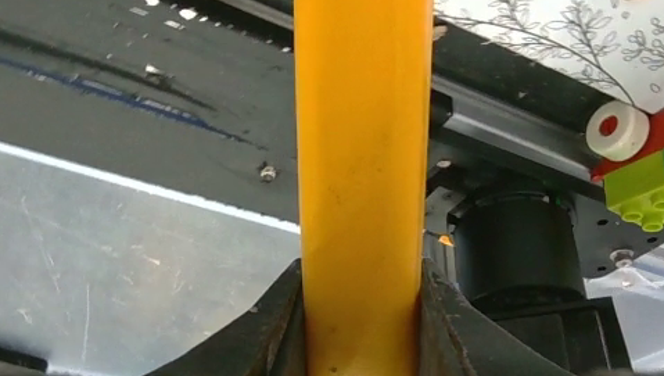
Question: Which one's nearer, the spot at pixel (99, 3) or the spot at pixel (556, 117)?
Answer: spot at pixel (99, 3)

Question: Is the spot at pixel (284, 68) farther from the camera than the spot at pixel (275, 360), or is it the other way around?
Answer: spot at pixel (284, 68)

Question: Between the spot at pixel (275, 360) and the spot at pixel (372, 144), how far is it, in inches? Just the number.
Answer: 1.5

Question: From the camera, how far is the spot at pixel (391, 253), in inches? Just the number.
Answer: 4.1

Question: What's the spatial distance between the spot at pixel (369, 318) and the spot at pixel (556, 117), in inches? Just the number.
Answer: 9.1

